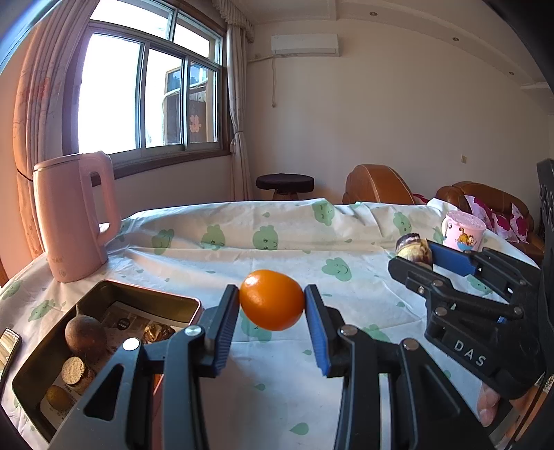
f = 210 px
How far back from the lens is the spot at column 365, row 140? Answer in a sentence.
It's 6.8 ft away.

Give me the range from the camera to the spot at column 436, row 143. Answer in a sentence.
I'd estimate 5.9 ft.

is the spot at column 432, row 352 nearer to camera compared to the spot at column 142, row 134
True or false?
True.

